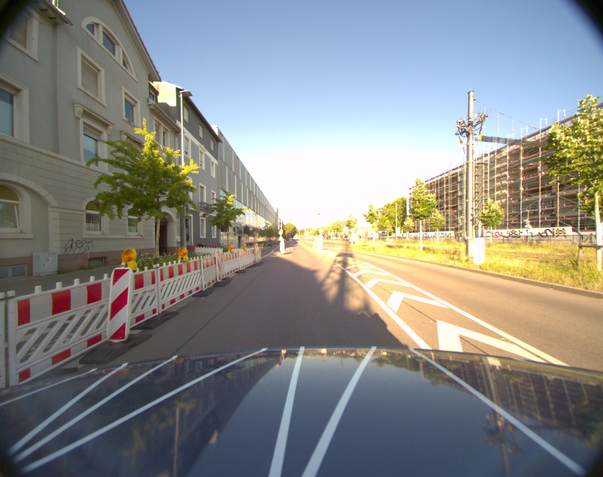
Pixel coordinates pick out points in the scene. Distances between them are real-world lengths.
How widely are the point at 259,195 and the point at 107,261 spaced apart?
176 feet

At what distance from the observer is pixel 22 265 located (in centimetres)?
812

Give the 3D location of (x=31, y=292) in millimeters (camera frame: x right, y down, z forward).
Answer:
(-8595, 1637, 6725)

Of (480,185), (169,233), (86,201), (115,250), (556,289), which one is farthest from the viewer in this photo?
(480,185)

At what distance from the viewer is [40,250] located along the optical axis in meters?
8.75

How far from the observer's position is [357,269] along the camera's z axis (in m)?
10.9

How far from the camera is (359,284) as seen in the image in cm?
745

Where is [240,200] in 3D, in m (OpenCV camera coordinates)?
(-12.17, -7.92, 41.48)

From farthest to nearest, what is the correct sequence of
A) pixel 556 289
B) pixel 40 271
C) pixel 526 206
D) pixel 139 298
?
pixel 526 206 → pixel 40 271 → pixel 556 289 → pixel 139 298

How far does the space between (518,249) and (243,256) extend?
28.3m

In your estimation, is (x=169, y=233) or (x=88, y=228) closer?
(x=88, y=228)

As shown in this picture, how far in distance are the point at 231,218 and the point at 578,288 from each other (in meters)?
19.8

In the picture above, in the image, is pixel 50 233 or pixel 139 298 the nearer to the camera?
pixel 139 298

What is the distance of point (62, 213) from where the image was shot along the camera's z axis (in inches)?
371

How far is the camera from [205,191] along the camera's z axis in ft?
80.8

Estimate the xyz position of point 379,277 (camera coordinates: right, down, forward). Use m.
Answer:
(3.17, 1.48, 8.71)

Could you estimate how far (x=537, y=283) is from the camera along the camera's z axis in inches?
243

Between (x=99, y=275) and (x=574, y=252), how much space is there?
1992 cm

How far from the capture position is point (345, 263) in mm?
12773

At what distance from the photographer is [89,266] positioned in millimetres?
10801

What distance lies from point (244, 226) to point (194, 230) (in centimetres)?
2149

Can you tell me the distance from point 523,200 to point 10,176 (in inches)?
2469

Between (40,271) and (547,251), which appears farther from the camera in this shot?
(547,251)
